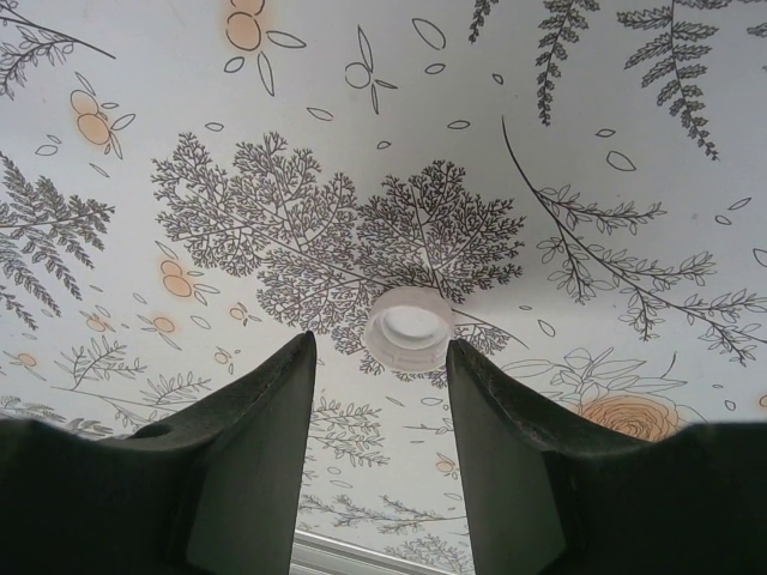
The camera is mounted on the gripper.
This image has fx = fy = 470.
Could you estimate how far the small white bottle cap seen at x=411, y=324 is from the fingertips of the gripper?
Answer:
It measures 0.7 inches.
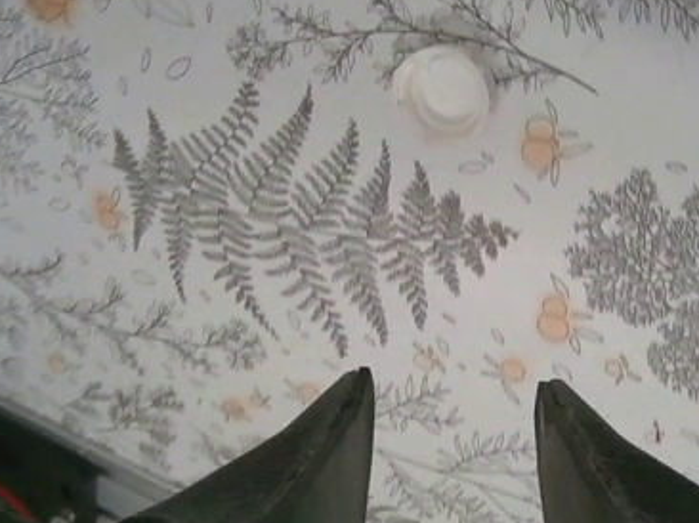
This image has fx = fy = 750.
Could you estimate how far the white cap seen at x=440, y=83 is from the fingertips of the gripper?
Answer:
It measures 4.5 inches.
